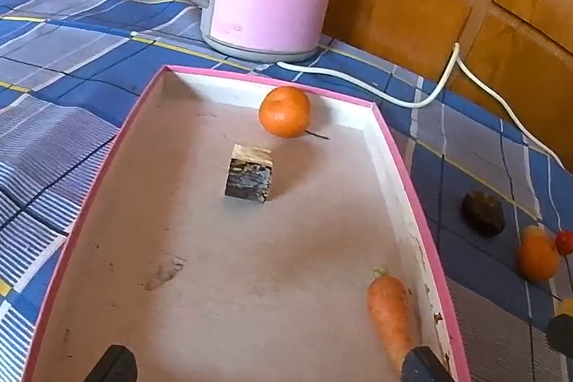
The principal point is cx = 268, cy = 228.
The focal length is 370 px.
(1) Could you estimate the x, y, z coordinates of the carrot relative to the camera? I'd like them in m, and the axes are x right, y down, z forward.
Solution: (0.059, 0.027, 0.176)
